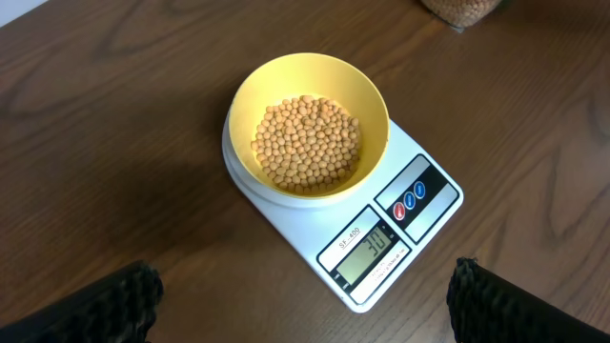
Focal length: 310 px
remaining stroke from the gripper tips to the display at pixel <367, 250> (inches): 5
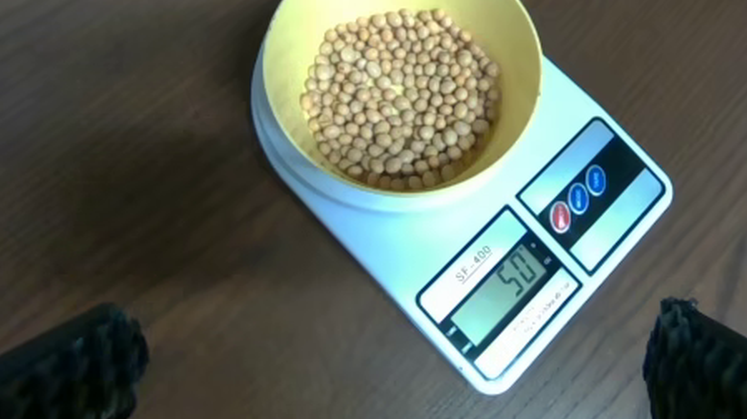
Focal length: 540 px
remaining stroke from the gripper tips to the bowl at pixel <519, 47> (inches): 7
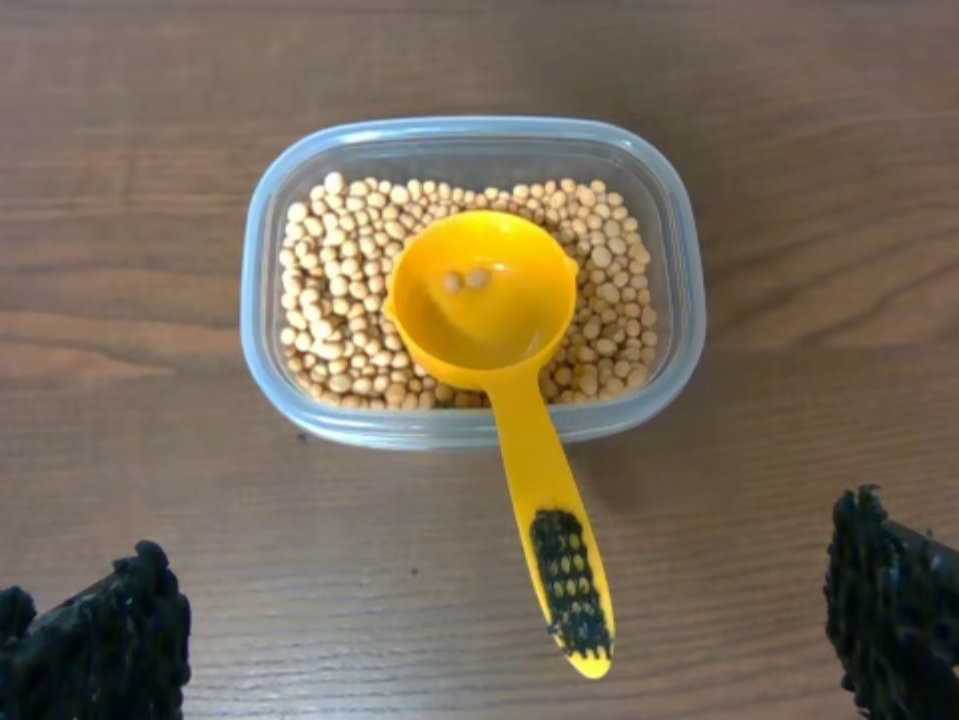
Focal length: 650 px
remaining stroke from the gripper tips to the yellow scoop at pixel <486, 301> (inches): 7
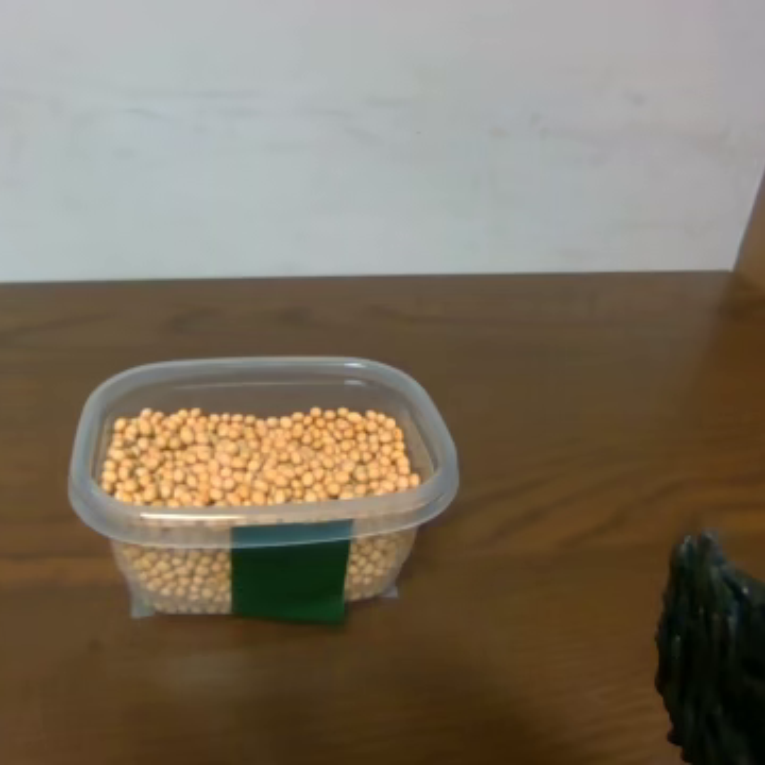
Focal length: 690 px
remaining stroke from the gripper tips to the green label at pixel <292, 574> (inches): 6
